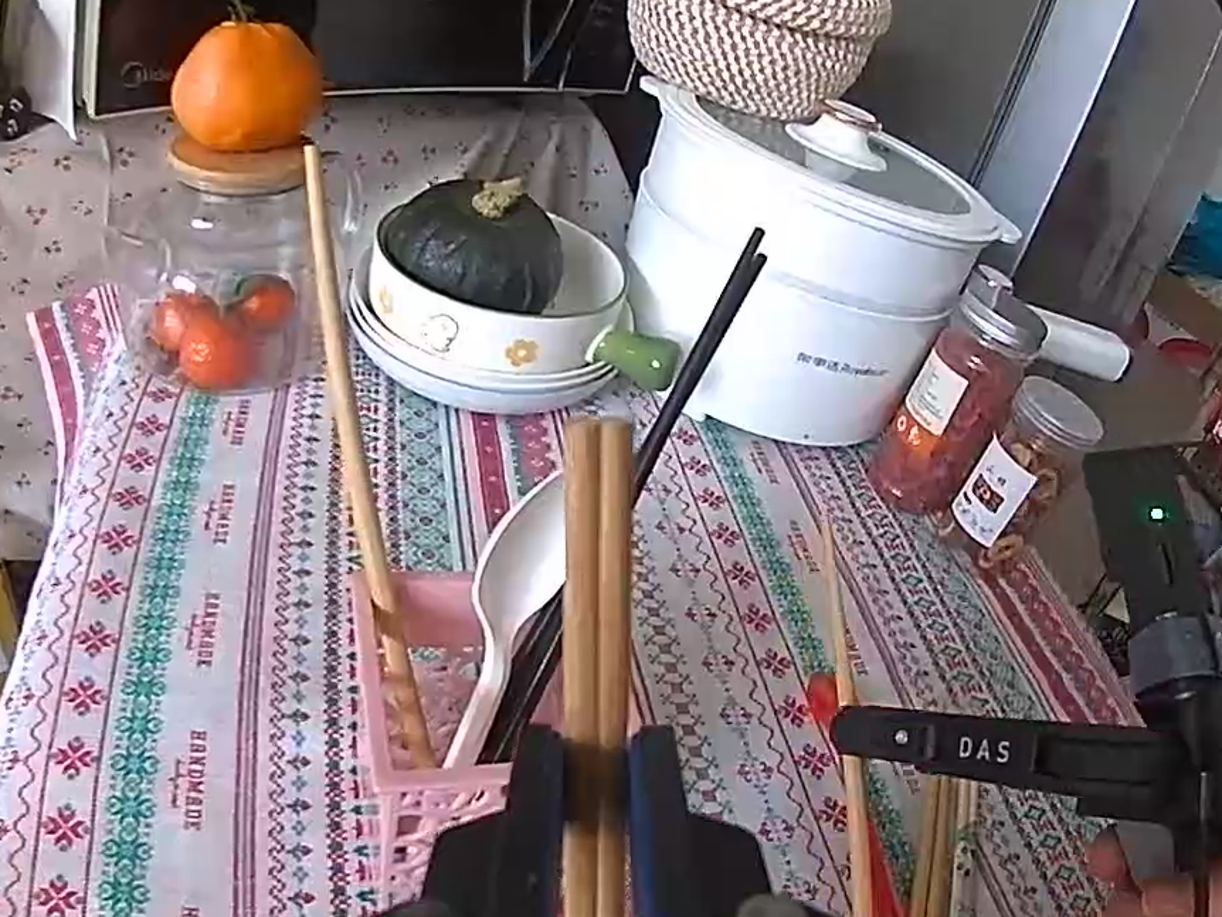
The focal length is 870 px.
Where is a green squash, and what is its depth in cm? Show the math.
Position in the image: (477, 240)
Endpoints: (378, 241), (560, 247)
Size in pixels = √((560 − 378)² + (247 − 241)²) = 182 px
True size ≈ 10.0 cm
Depth = focal length × true size ÷ size in pixels = 870 × 10.0 ÷ 182 = 47.8 cm
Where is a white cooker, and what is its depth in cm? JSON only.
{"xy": [871, 233], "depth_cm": 42.8}
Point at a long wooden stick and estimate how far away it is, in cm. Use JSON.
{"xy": [374, 571], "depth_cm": 24.6}
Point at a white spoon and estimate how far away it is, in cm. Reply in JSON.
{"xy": [525, 559], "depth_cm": 25.7}
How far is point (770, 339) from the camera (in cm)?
48.4
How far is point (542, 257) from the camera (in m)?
0.462
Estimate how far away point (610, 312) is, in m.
0.471
